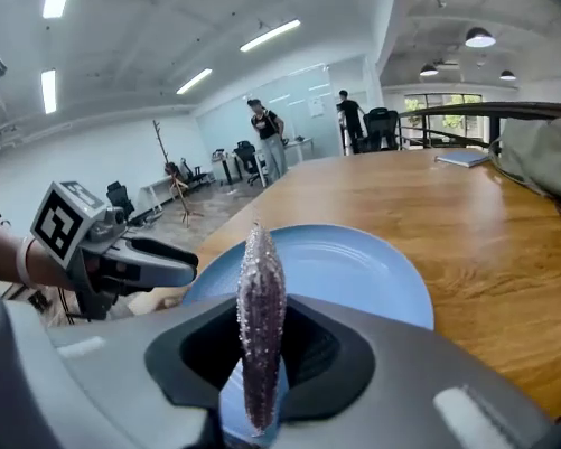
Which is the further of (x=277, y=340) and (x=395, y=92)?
(x=395, y=92)

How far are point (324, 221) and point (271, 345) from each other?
27.5 cm

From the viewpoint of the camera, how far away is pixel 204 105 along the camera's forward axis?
4.04 metres

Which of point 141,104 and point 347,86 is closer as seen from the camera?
point 141,104

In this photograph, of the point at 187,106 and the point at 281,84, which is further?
the point at 187,106

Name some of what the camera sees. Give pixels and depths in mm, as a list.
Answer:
- plate [353, 271]: 200 mm
- scrubber [261, 316]: 67 mm

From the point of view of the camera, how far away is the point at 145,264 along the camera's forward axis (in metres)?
0.14

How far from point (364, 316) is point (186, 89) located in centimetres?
507.4

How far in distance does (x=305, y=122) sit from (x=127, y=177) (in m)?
4.54

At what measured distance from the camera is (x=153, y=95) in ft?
9.75

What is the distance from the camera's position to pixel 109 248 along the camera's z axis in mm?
126

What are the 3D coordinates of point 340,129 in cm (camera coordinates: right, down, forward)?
(142.3, -214.5, 345.5)

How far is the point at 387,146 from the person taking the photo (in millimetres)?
2136

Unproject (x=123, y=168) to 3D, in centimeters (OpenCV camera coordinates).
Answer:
(-380.4, -132.3, 299.0)

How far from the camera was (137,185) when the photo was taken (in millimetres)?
3315

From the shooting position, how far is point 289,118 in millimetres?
3577

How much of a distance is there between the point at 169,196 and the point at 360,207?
4.99 metres

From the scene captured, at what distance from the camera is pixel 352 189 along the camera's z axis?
426 mm
